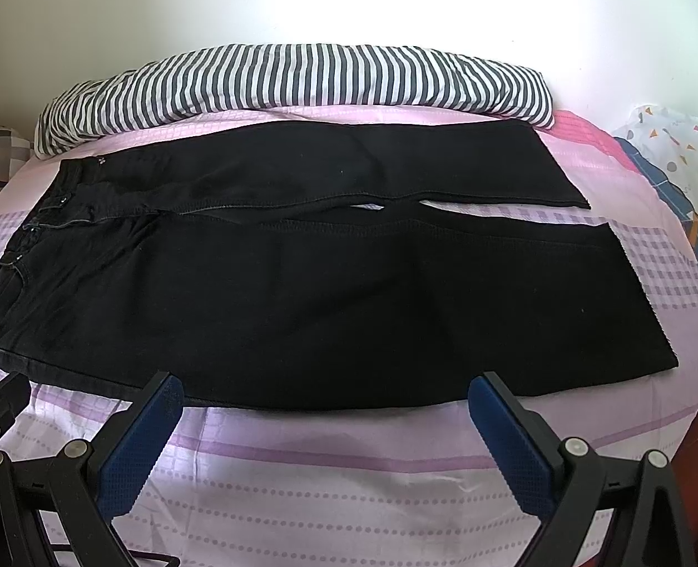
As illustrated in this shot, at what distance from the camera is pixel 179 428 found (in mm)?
192

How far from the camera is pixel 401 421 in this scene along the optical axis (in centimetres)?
20.4

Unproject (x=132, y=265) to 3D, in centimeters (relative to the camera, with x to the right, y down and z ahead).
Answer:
(-20.1, -1.6, 27.4)

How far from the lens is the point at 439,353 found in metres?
0.230

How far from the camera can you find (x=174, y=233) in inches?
11.80

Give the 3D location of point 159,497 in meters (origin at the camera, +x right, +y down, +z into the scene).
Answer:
(-0.117, 0.137, 0.161)

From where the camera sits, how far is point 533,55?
0.541 m

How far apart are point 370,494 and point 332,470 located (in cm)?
2.7

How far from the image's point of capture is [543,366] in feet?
0.734

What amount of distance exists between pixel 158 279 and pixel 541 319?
32.7cm

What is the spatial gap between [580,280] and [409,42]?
0.539m

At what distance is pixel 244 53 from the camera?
457 millimetres

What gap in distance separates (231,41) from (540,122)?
599 mm

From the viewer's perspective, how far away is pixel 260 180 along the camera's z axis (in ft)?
1.150

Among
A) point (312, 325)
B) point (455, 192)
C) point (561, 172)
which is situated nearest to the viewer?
point (312, 325)

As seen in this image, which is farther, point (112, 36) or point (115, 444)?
point (112, 36)

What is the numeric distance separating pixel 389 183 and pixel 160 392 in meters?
0.317

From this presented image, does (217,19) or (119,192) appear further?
(217,19)

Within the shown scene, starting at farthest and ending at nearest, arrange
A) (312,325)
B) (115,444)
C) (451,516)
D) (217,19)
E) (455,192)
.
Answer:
1. (217,19)
2. (455,192)
3. (312,325)
4. (451,516)
5. (115,444)

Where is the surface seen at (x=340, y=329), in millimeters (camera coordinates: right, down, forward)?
(-6, 33, 243)

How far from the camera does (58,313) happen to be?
0.231 m

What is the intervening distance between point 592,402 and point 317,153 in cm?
38.6
